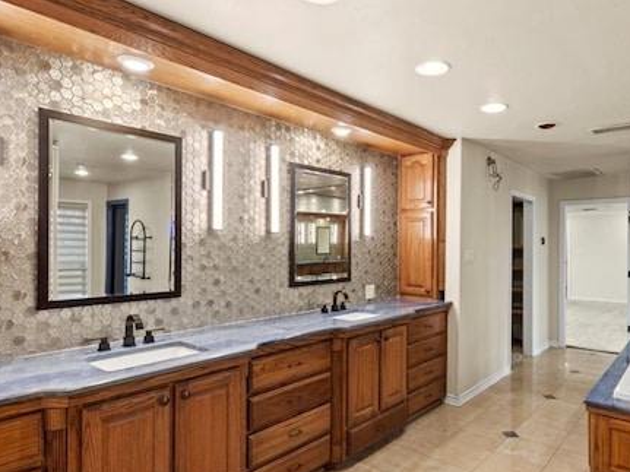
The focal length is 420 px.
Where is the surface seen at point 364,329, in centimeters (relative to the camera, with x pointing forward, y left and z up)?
(283, -35, -64)

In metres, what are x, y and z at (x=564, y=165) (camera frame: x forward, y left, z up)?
(4.61, -2.97, 0.83)

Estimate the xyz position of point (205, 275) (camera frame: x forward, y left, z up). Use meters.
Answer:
(2.69, 0.66, -0.24)

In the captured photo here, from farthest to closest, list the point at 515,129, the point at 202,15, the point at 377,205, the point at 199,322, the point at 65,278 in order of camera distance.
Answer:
the point at 377,205 → the point at 515,129 → the point at 199,322 → the point at 65,278 → the point at 202,15

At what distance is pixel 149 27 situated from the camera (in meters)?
1.91

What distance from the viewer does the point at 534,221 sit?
5124 mm

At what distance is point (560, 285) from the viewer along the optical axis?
544 cm

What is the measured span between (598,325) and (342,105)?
23.3 ft

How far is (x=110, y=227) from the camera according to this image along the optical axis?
7.92 feet

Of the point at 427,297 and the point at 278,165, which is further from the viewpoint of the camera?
the point at 427,297

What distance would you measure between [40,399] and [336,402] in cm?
163

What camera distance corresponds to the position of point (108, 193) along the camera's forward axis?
241 centimetres

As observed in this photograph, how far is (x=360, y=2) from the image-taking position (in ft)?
5.42

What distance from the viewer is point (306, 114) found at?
113 inches

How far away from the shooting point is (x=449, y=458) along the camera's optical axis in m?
2.79

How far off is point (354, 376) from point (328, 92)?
186 cm

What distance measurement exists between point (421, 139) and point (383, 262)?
1.20m

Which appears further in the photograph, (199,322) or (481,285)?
(481,285)

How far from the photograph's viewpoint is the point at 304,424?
2.52 meters

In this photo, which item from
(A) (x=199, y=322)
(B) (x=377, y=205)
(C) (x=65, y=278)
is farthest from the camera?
(B) (x=377, y=205)

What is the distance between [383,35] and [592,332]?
6867mm

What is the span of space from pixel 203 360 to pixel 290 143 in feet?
5.72

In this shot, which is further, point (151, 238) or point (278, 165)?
point (278, 165)
